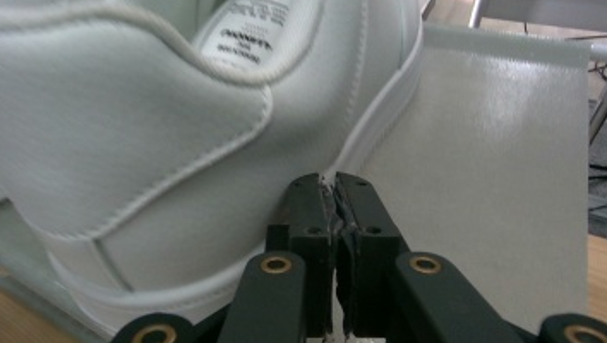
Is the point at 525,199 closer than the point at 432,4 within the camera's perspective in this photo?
Yes

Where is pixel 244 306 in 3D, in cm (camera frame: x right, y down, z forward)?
(-1.0, 2.2, 5.9)

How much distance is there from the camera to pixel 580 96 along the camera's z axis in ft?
0.676

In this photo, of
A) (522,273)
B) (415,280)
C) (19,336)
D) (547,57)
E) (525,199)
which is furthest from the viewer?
(19,336)

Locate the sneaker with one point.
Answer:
(131,124)

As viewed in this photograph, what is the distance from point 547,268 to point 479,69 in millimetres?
137

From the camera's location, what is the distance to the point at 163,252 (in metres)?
0.090

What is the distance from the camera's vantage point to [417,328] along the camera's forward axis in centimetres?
6.1

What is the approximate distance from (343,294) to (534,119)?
0.168 meters

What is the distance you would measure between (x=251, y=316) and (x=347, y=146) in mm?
96

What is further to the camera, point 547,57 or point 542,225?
point 547,57

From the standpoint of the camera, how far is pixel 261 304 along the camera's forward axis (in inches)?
2.34

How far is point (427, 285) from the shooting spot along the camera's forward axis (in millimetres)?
65

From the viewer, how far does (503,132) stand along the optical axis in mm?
191

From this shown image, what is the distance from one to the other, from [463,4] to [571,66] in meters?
2.289

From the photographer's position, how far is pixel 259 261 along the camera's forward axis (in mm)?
71

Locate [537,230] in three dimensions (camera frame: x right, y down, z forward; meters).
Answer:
(0.093, 0.024, 0.149)

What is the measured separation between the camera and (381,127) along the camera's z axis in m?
0.182
